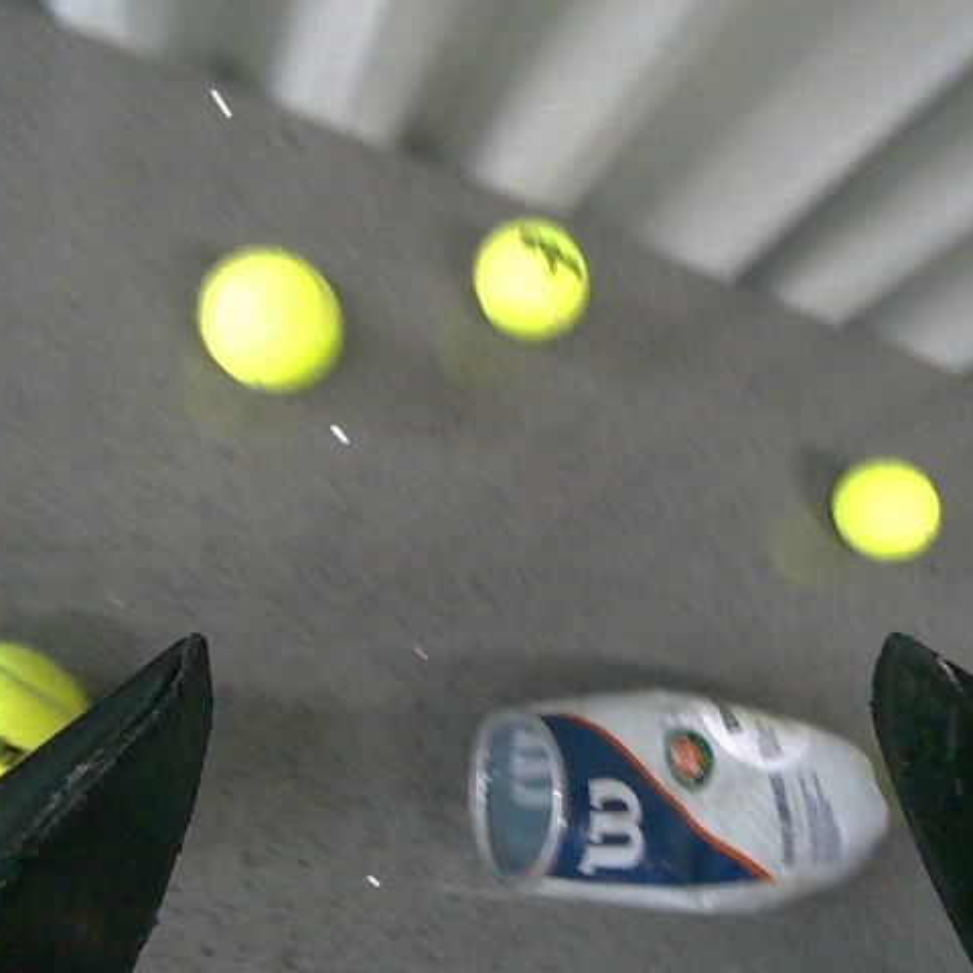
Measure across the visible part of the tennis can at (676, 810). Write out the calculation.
Real span ~ 9.5 cm
Endpoints: (665, 911), (690, 693)
Span in the image = sqrt((690 - 665)**2 + (911 - 693)**2) = 219 px
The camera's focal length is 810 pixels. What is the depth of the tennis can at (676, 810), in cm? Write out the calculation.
Distance = focal length * real span / span in the image = 810 * 9.5 / 219 = 35.1 cm
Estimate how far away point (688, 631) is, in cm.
48.2
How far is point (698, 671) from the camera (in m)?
0.472
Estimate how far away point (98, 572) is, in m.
0.347
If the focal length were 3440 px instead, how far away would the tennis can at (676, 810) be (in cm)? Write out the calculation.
Distance = focal length * real span / span in the image = 3440 * 9.5 / 219 = 149.2 cm
